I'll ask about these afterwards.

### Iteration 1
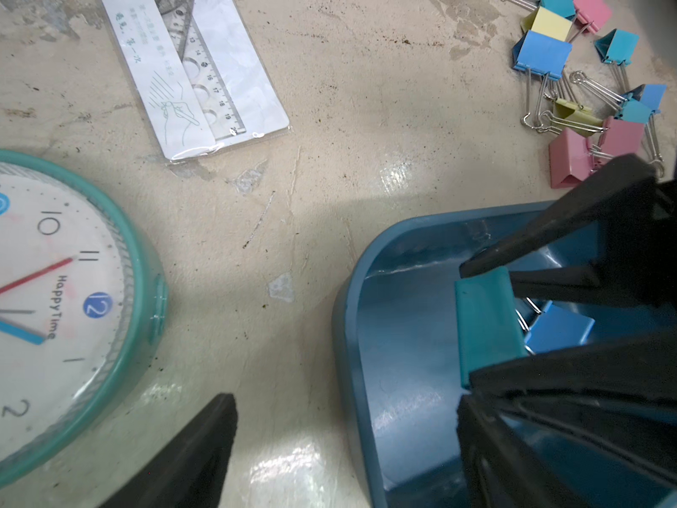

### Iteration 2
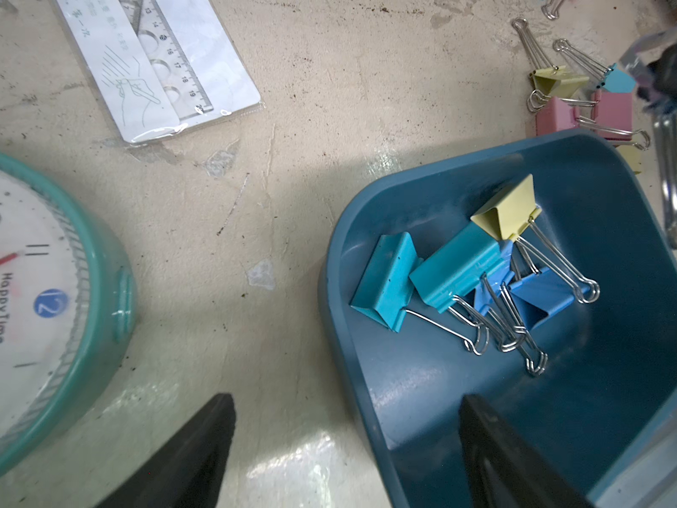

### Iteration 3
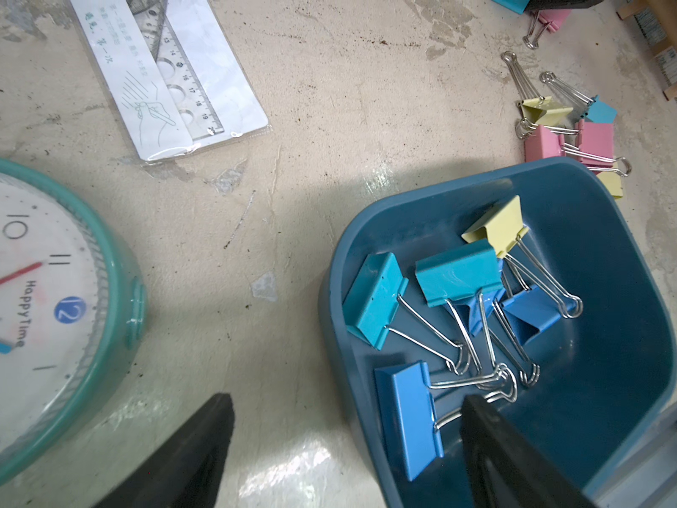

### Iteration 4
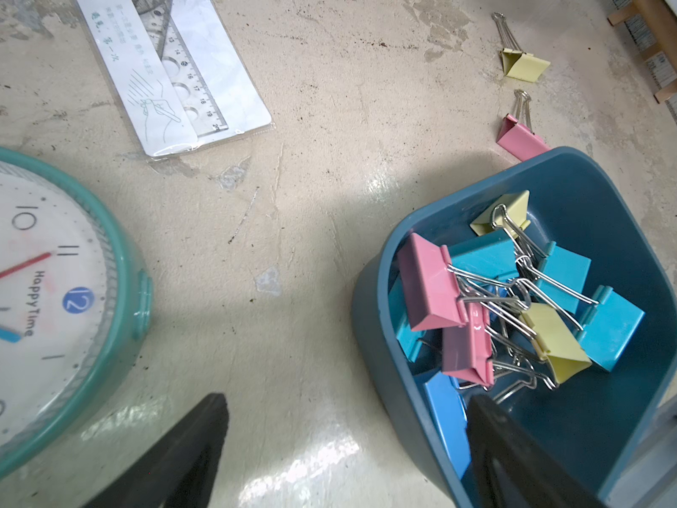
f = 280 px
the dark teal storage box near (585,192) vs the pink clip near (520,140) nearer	The dark teal storage box.
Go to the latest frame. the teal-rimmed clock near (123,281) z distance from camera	0.124 metres.
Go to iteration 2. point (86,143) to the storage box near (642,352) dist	0.374 metres.
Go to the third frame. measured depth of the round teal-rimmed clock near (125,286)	0.130 metres.
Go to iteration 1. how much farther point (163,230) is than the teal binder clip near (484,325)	0.042 metres.
